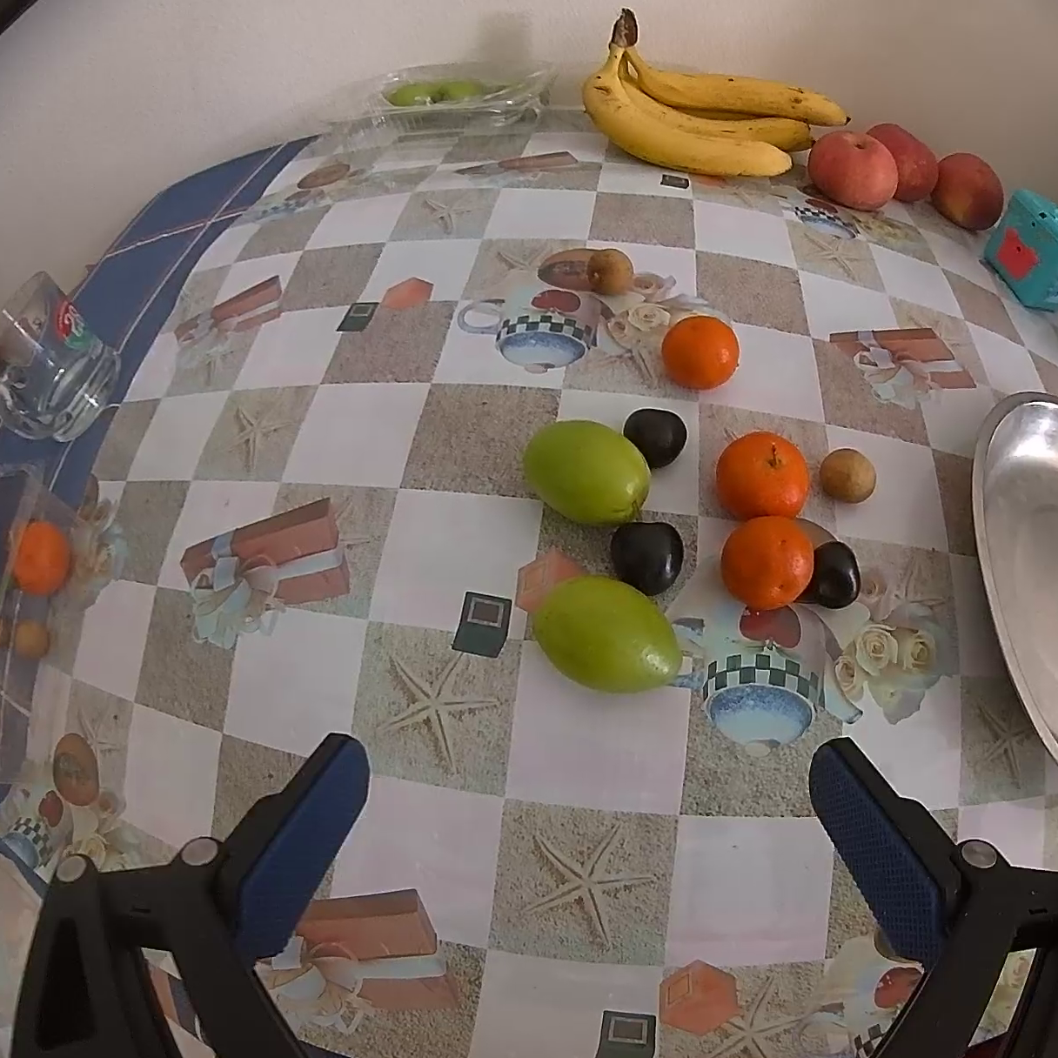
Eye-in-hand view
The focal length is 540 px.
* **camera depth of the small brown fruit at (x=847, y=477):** 21 cm
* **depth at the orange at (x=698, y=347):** 22 cm
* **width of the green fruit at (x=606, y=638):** 4 cm
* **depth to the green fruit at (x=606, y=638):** 18 cm
